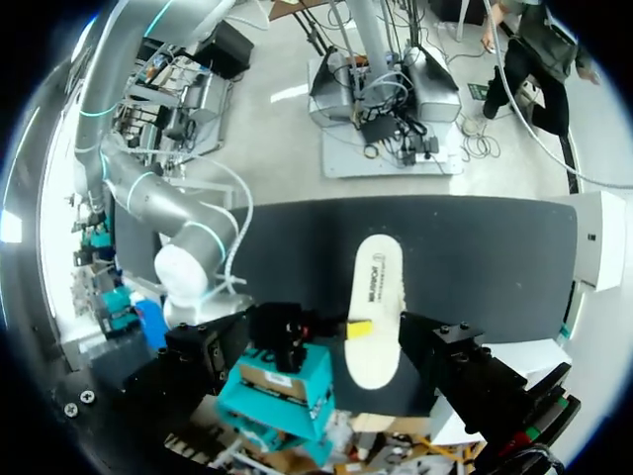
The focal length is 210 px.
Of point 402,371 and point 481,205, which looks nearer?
point 481,205

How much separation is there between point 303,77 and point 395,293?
5.459ft

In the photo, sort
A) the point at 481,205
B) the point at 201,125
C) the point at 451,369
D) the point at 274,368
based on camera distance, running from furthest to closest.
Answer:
the point at 201,125 > the point at 274,368 > the point at 481,205 > the point at 451,369

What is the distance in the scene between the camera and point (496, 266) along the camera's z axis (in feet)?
1.208

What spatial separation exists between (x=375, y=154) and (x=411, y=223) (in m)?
0.766

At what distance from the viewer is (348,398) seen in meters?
0.538

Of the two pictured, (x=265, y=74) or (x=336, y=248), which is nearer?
(x=336, y=248)

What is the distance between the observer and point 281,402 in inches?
22.86

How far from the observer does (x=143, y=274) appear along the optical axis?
97.3 cm

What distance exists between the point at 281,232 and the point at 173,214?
296 millimetres

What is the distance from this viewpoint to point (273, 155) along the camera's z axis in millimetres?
1370

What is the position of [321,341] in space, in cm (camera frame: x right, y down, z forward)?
(-0.2, 27.7, 54.6)

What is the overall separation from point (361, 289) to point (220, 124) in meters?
1.853

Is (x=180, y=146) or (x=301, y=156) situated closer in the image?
(x=301, y=156)

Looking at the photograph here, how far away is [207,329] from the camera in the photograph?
7.2cm

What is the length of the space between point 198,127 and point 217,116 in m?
0.284

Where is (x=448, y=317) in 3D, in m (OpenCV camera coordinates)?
(0.307, 0.179, 0.421)

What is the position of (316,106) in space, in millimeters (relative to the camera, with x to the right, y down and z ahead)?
(-34, -700, 904)

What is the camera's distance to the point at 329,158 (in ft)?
3.775

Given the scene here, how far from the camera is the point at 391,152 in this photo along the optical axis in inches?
40.21

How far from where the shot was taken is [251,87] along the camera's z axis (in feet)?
4.562

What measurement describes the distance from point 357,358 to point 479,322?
0.359 m

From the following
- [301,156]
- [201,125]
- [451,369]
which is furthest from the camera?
[201,125]
